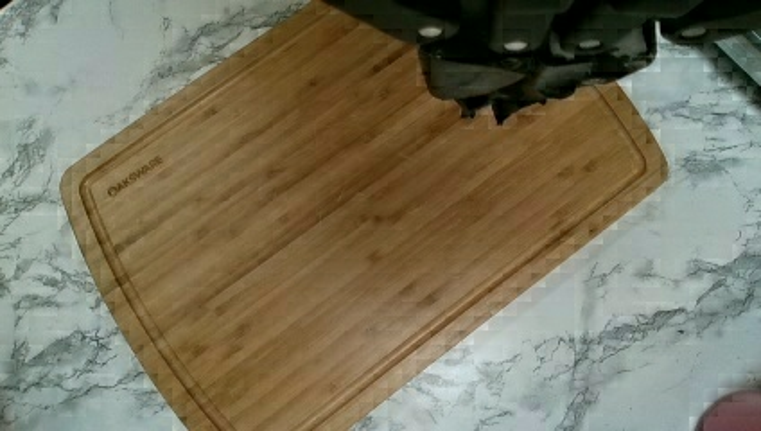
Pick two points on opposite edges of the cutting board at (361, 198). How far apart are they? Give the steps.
Actual span ≈ 29.3 cm
Edge pixels: (253, 42), (458, 339)
Span in pixels = sqrt((458 - 253)^2 + (339 - 42)^2) = 361 px
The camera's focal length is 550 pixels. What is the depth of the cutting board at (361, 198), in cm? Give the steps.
Distance = focal length * actual span / span in pixels = 550 * 29.3 / 361 = 44.6 cm
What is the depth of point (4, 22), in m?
0.505
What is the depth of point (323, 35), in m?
0.464
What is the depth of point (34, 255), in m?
0.448
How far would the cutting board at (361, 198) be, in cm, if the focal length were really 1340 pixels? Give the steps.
Distance = focal length * actual span / span in pixels = 1340 * 29.3 / 361 = 108.8 cm
